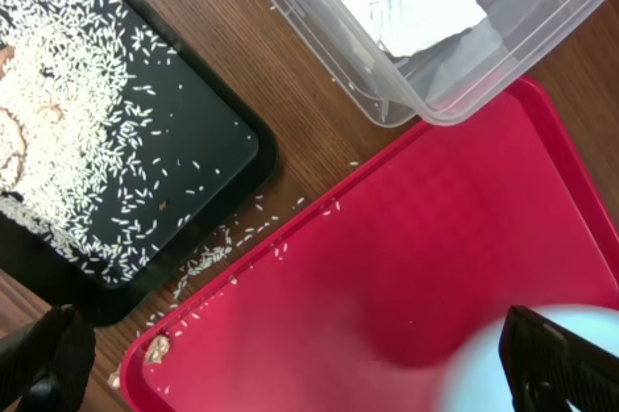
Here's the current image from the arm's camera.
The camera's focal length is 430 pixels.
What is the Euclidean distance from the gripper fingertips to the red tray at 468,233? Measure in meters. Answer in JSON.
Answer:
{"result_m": 0.310}
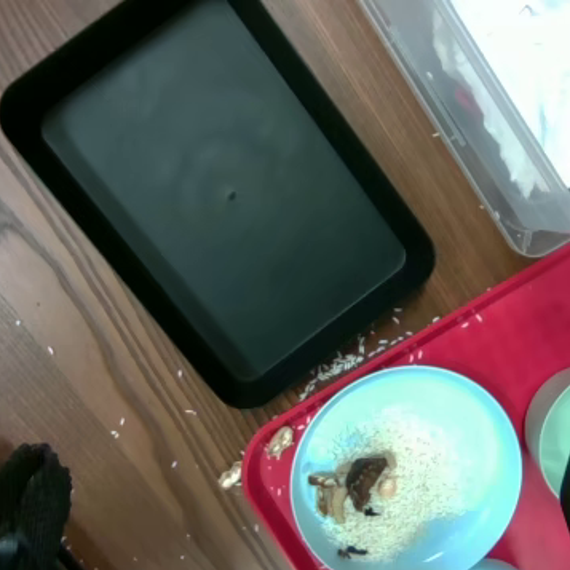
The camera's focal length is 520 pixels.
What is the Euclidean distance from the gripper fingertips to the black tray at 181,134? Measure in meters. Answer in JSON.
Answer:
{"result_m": 0.344}
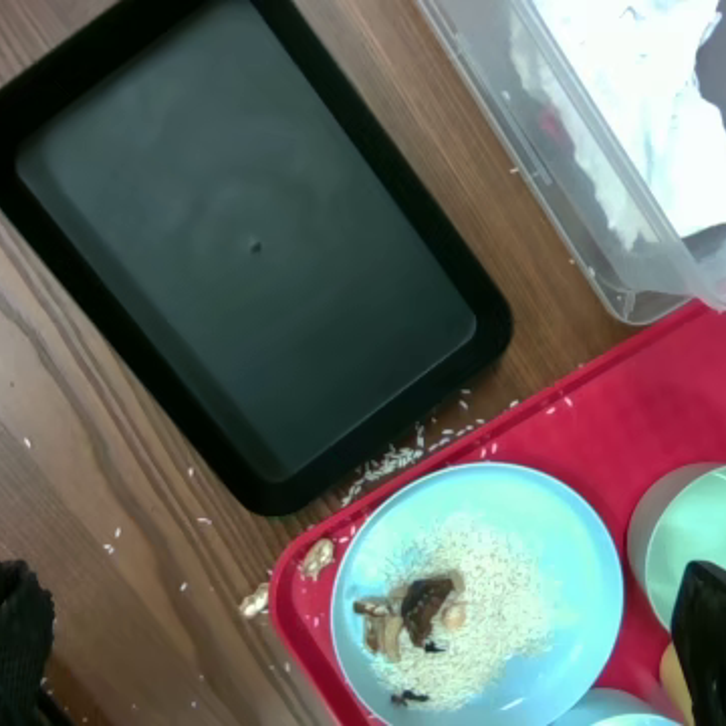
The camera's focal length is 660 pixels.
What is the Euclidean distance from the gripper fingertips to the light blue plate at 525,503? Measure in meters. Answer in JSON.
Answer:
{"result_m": 0.343}
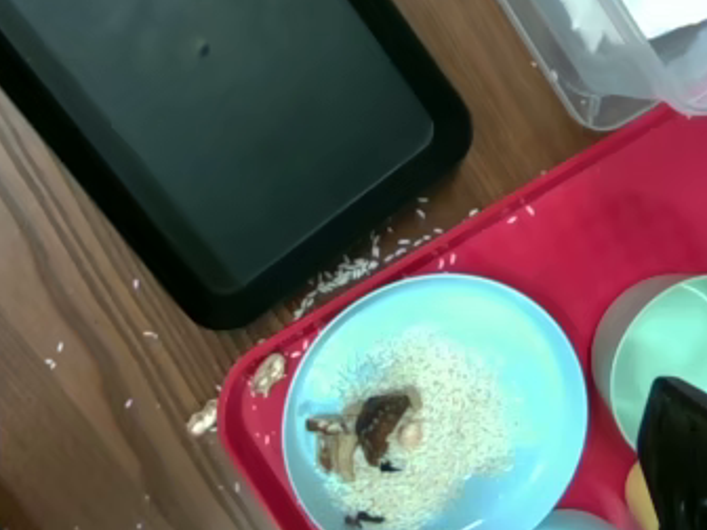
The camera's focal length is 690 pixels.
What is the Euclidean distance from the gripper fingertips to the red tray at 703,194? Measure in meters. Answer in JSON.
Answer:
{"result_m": 0.419}
